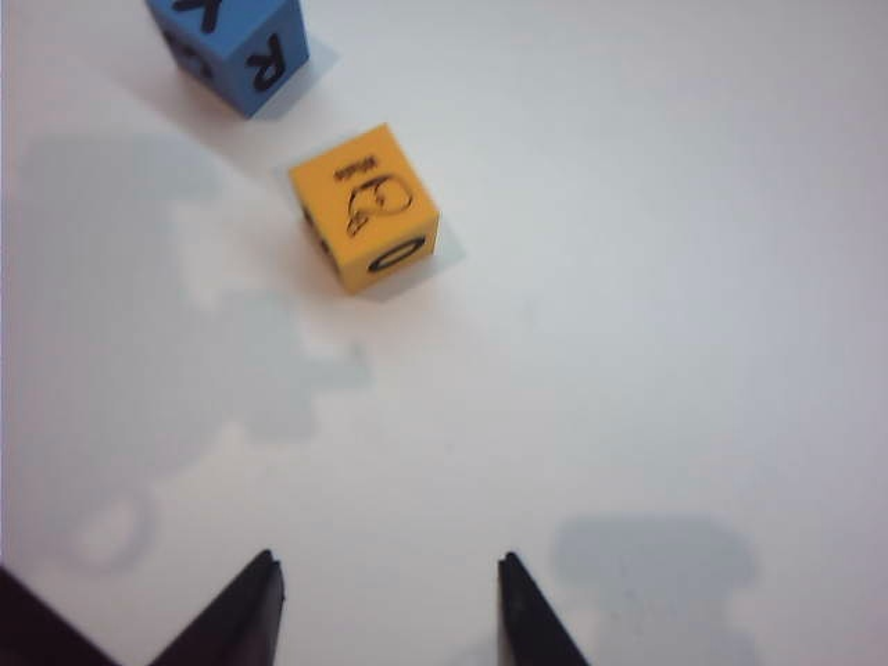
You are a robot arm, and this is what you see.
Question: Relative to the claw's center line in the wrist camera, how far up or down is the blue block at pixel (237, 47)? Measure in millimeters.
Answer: Roughly 41 millimeters up.

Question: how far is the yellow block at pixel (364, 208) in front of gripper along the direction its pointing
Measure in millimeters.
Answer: I'd say 200 millimeters.

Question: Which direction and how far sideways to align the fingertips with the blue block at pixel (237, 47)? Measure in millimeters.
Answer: 94 millimeters to the left, approximately.

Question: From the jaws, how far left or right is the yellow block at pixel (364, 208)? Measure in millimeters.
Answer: Approximately 34 millimeters to the left.

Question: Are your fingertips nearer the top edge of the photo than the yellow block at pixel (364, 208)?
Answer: No.

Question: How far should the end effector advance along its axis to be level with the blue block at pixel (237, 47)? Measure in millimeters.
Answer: Still 250 millimeters.

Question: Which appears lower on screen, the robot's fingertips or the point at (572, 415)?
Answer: In the photo, the robot's fingertips appear lower than the point at (572, 415).

